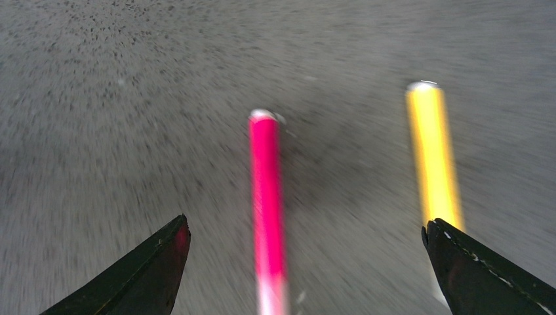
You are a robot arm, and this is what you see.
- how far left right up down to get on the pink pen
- Go 1.7 centimeters to the left and 0.6 centimeters up.
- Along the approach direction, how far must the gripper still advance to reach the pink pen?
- Roughly 8.4 centimeters ahead of the tips.
